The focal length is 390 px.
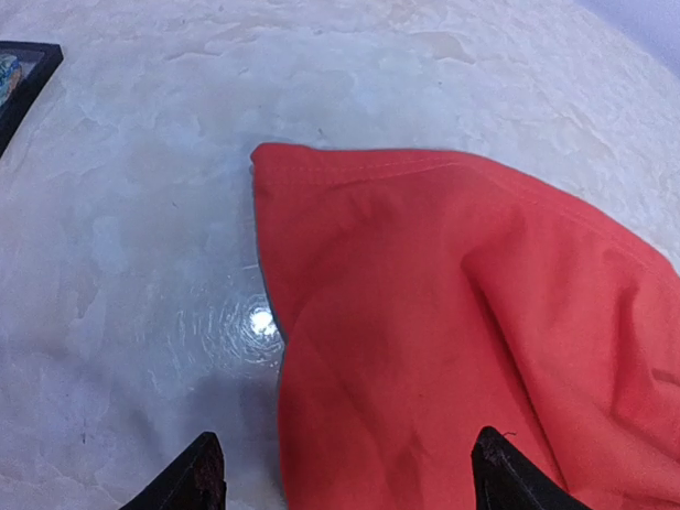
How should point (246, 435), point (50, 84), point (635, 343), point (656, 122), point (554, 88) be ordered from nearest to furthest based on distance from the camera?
point (246, 435) < point (50, 84) < point (635, 343) < point (554, 88) < point (656, 122)

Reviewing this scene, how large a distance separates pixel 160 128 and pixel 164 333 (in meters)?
0.09

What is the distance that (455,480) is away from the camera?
5.24 inches

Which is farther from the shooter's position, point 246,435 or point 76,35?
point 76,35

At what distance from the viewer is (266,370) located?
13.5 centimetres

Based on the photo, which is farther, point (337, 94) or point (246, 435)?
point (337, 94)

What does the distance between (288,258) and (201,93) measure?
0.299 feet

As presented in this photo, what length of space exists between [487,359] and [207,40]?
20.6 centimetres

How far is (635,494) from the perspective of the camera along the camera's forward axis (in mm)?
142

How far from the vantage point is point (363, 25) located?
20.1cm

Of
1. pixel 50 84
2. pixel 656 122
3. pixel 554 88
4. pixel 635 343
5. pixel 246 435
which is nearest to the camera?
pixel 246 435

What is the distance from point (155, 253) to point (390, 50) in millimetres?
164

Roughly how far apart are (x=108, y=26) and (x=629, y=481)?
0.38 meters

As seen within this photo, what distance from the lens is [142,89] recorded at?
159 mm

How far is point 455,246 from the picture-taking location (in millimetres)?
163

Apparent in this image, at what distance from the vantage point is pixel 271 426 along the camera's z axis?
129 mm

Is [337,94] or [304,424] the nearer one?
[304,424]

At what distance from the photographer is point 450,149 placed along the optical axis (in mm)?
185

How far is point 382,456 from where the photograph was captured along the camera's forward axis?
130 millimetres

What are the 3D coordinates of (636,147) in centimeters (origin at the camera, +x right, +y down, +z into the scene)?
(23.3, -8.6, 23.6)

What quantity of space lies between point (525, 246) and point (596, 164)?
10.5 centimetres

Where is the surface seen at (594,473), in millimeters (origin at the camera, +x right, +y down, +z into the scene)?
(126, 108, 143)

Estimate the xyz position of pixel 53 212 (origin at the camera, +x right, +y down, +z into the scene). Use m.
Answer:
(-0.121, -0.018, 0.133)
